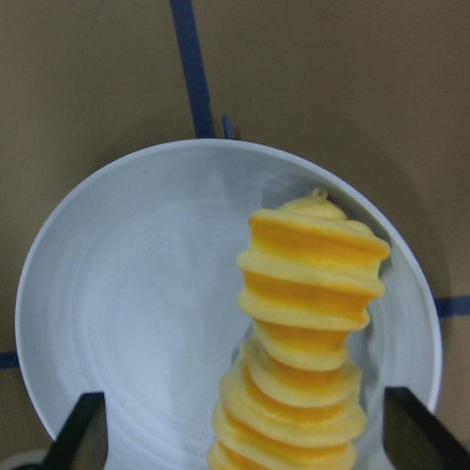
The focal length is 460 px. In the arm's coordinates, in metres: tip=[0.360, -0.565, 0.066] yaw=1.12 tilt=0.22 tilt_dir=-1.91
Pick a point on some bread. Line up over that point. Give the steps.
Bread: pixel (304, 333)
Going straight down, the gripper lands at: (252, 363)
Error right in the image ≈ 0.021 m
Error up in the image ≈ 0.016 m
Image right, in the arm's axes = (cos(yaw), sin(yaw)) = (cos(1.12), sin(1.12)) = (0.436, 0.900)
Image up, in the arm's axes = (-sin(yaw), cos(yaw)) = (-0.900, 0.436)
Move = error right × image right + error up × image up = 0.021 × (0.436, 0.900) + 0.016 × (-0.900, 0.436) = (-0.005, 0.026) m
New position = tip + move = (0.360, -0.565) + (-0.005, 0.026) = (0.355, -0.539) m
Distance to move = √((-0.005)² + 0.026²) = 0.026 m
Lined up before the move (within 0.02 m)? 0.026 ≥ 0.02, so no
